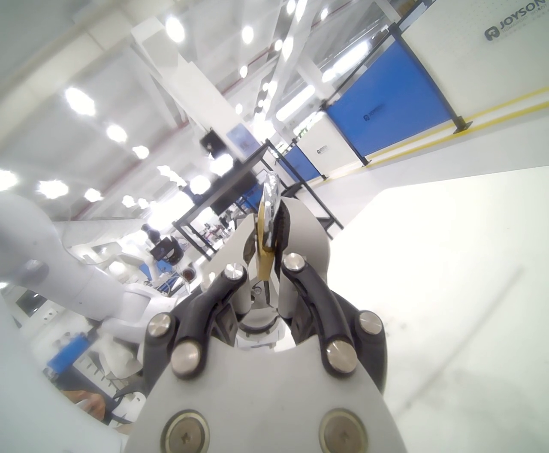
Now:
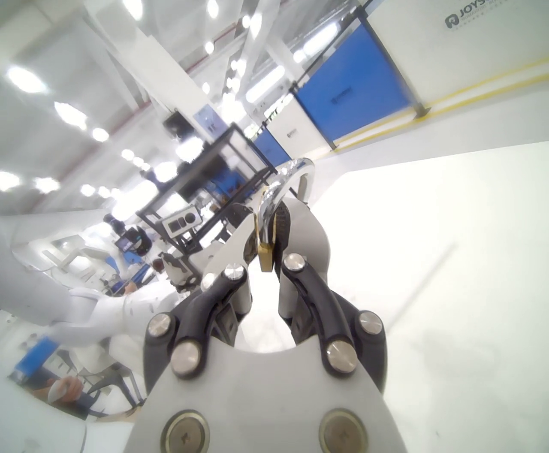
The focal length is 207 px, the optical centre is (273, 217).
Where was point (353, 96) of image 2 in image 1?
[386, 112]
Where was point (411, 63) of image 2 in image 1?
[449, 77]
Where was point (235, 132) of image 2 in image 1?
[267, 148]
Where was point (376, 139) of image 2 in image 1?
[412, 154]
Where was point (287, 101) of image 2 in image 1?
[316, 119]
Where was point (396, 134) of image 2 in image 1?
[434, 150]
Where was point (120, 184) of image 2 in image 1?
[157, 197]
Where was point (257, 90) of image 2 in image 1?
[287, 109]
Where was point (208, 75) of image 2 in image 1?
[241, 96]
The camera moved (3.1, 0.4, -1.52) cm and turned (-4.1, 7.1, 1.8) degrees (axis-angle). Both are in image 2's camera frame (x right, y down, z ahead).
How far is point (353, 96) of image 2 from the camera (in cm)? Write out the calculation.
Same point in image 1: (386, 112)
Lens distortion: small
Without the rotation = (386, 112) rotated by (4.1, -7.1, -1.8) degrees = (355, 96)
Disparity in x = 355 − 353 = 2 px, too small to triangulate
Depth by eye ≈ 240.8 cm
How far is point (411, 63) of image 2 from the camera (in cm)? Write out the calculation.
Same point in image 1: (449, 77)
Lens distortion: too large to triangulate
Depth by eye ≈ 174.3 cm
